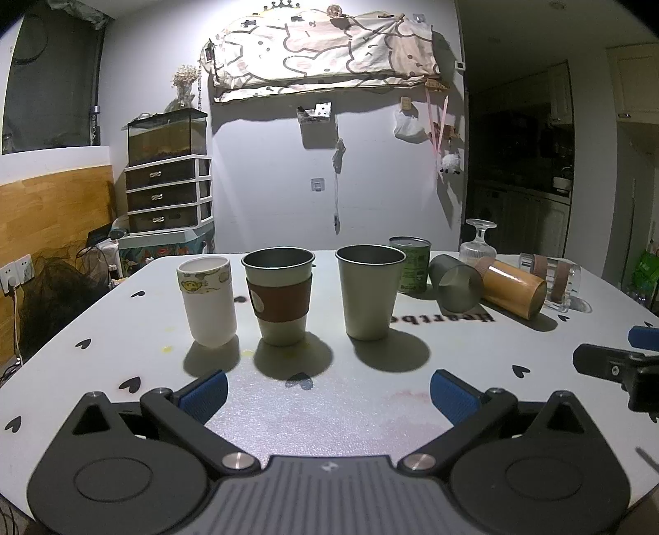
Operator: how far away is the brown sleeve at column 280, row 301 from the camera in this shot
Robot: 32.3 centimeters.
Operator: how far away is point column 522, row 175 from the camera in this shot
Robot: 216.7 centimeters.
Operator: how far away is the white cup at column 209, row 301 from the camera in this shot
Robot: 31.5 centimeters.
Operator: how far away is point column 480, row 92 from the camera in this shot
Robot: 247.0 centimeters.
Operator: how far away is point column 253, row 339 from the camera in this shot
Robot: 37.0 centimeters.
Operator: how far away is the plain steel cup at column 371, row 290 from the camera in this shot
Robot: 33.1 centimeters.
